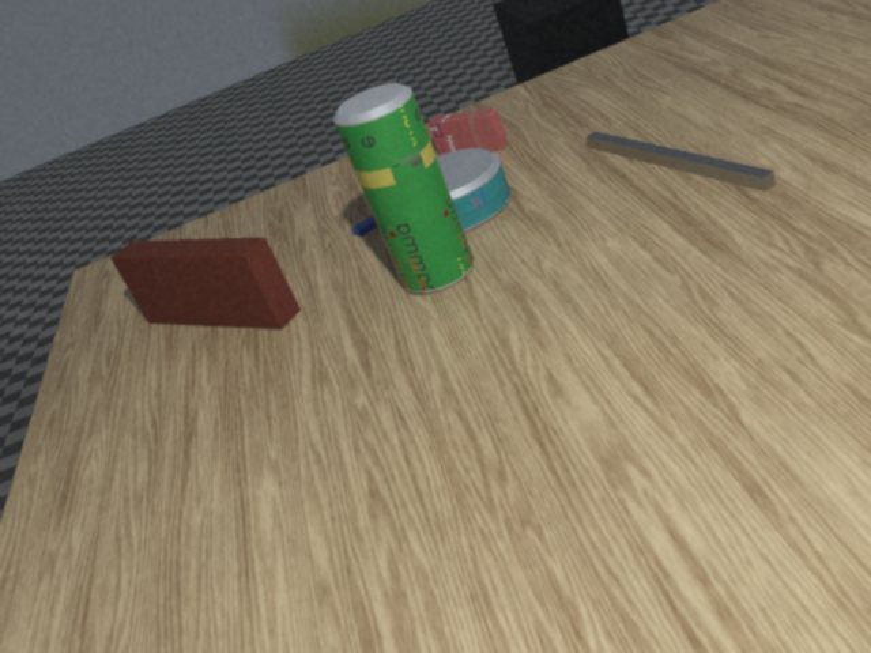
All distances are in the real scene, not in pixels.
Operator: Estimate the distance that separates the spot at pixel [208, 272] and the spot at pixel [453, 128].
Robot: 26.4 cm
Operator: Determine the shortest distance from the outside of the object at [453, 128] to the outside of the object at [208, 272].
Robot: 23.3 cm
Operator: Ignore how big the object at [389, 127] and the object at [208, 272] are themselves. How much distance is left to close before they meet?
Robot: 8.1 cm
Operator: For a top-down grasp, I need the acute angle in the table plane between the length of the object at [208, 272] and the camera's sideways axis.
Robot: 31°
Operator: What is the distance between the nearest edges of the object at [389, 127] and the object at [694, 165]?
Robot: 15.1 cm
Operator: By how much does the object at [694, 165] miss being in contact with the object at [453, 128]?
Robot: 8.7 cm
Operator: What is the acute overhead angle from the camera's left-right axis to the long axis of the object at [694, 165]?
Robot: 59°
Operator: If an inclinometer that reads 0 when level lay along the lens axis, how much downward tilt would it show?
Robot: 30°
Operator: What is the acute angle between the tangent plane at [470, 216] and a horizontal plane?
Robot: 90°
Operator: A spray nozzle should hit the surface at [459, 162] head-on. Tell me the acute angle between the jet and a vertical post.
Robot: 0°
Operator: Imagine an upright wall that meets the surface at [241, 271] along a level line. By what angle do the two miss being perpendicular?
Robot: 90°
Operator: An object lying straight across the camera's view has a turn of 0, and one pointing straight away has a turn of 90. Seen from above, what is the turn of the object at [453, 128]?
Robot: 29°
